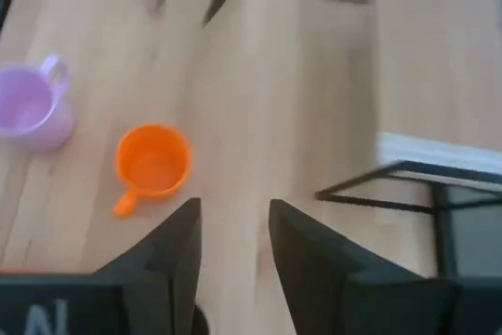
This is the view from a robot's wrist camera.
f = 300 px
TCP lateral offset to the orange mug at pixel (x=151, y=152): 95 millimeters left
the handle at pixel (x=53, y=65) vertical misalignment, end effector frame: 43 millimeters up
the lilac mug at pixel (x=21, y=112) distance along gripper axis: 300 millimeters
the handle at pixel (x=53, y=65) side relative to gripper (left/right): Left
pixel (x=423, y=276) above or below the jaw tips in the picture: Below
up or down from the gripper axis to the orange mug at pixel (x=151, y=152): Down
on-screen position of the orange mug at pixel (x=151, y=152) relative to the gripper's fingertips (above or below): Above
